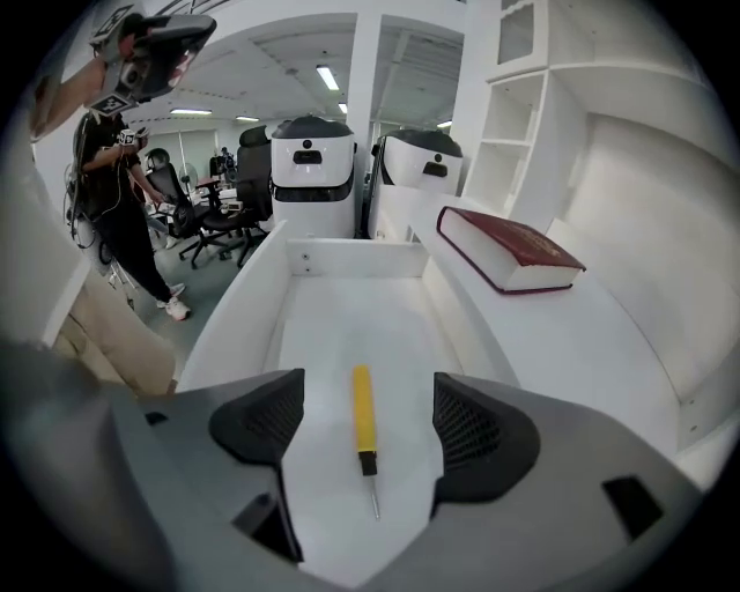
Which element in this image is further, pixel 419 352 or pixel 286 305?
pixel 286 305

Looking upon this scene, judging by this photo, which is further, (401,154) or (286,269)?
(401,154)

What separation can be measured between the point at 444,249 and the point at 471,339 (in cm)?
13.0

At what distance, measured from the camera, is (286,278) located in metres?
0.311

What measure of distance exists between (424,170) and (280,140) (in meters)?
0.864

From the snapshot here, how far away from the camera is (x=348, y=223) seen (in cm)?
119.4

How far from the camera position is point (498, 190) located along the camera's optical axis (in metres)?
0.602

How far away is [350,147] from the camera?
35.29 inches

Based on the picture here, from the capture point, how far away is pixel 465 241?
0.210 m

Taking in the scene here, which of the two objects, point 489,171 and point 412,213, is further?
point 489,171

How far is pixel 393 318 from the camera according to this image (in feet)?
0.942

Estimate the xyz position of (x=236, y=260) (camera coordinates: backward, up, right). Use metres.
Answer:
(-1.364, 0.276, -1.228)

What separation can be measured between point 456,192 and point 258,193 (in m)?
1.437

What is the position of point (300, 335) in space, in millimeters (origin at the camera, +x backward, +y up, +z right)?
(-237, -65, -101)

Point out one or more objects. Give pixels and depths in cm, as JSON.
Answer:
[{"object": "screwdriver", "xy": [364, 417], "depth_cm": 16.1}]

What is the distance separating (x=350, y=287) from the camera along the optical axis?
0.337 m

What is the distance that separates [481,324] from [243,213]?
1633 mm

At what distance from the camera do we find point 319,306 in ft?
0.957
